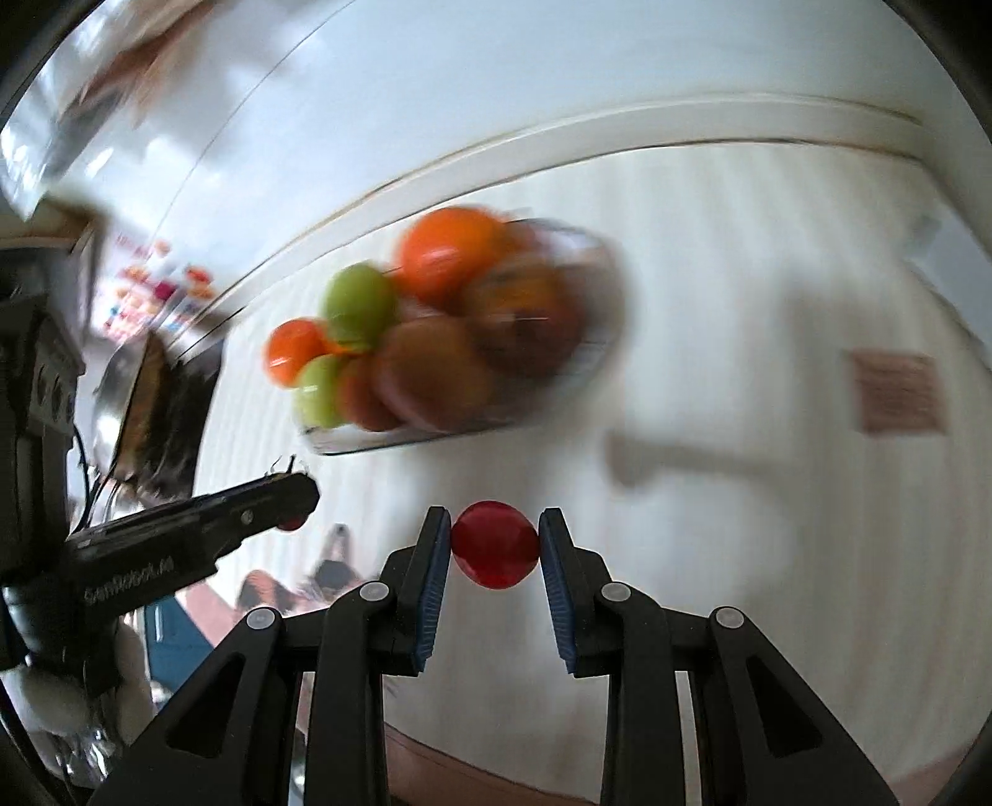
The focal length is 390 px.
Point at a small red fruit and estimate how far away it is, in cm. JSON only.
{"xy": [494, 544], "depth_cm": 11.6}
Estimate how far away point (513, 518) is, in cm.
12.1
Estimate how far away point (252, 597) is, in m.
0.332
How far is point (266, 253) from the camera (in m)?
0.453
